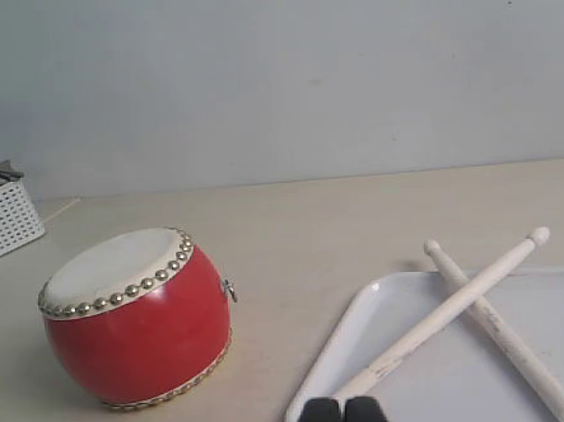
If the red drum were slid sideways to the nearer side edge of the photo, which edge would it reach, right or left?
Left.
Which way, left or right, should you tell someone standing behind the camera and facing the same way to turn so the red drum is straight ahead?
Left.
